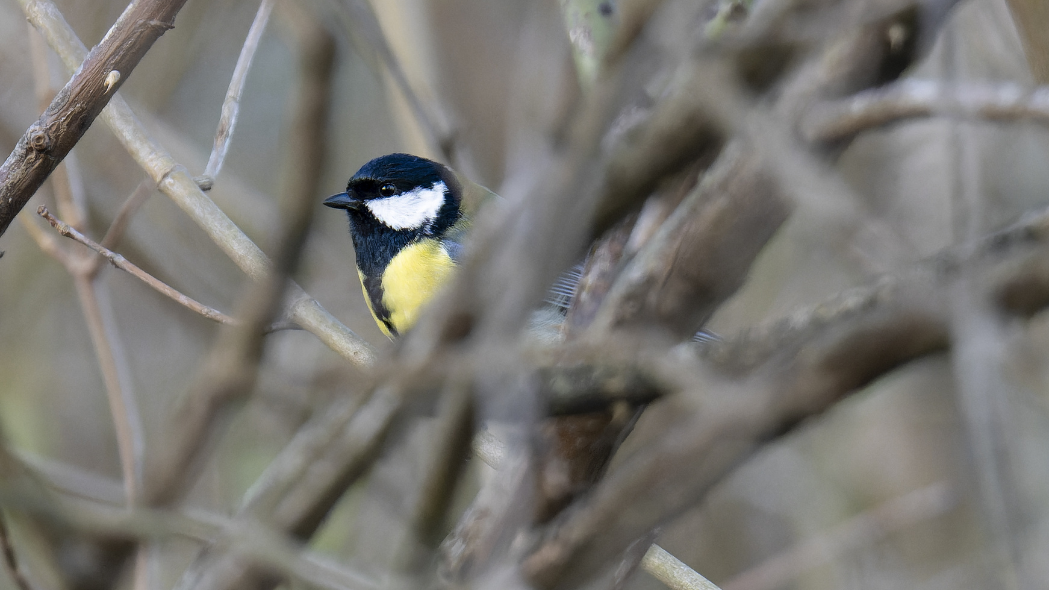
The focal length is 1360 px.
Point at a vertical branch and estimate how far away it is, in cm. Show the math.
Position in the image: (262, 297)
Edges: (169, 502), (332, 40)
Size in the image = √((332 - 169)² + (502 - 40)²) = 490 px
Real size ≈ 12.8 cm
Depth = focal length × real size / size in the image = 1360 × 12.8 / 490 = 35.5 cm
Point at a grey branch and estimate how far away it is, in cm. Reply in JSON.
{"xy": [235, 93], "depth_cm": 49.4}
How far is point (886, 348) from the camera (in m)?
0.318
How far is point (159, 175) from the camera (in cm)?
51.8
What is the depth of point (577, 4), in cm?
55.9
